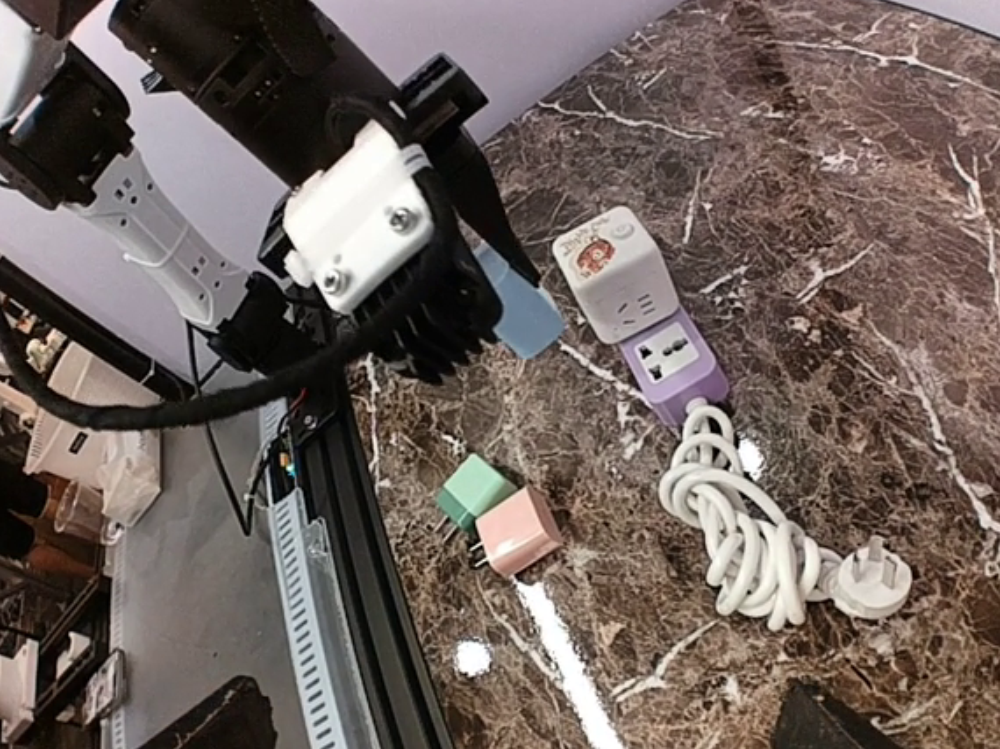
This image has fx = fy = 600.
If the gripper were lined up over the pink plug at (x=518, y=534) but meant to reach the white plug at (x=874, y=581), which way should it shift in the image, right or left?
A) left
B) right
=> B
If I tell you to grab whichever is farther left in the image, which do you take, the white plug at (x=874, y=581) or the socket at (x=674, y=367)?
A) the socket
B) the white plug
=> A
Suppose the picture is drawn on a screen starting at its top row. Which shows up first, the white plug at (x=874, y=581) or the socket at (x=674, y=367)?
A) the white plug
B) the socket
=> B
When painting this scene from back to front, would the white plug at (x=874, y=581) be painted after the socket at (x=674, y=367)?
A) yes
B) no
=> A
Is it accurate to tell a viewer of this photo that the pink plug at (x=518, y=534) sits on the left side of the socket at (x=674, y=367)?
A) no
B) yes
=> B
